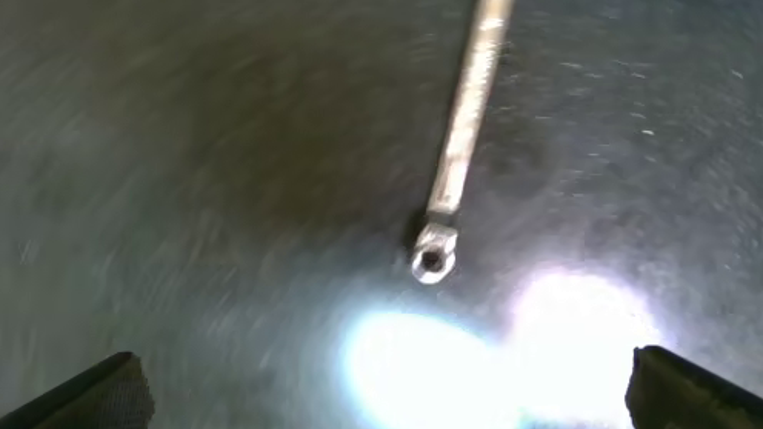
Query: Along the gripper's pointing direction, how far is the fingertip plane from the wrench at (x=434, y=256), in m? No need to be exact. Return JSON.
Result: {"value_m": 0.14}
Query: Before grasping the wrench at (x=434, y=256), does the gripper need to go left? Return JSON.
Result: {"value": false}
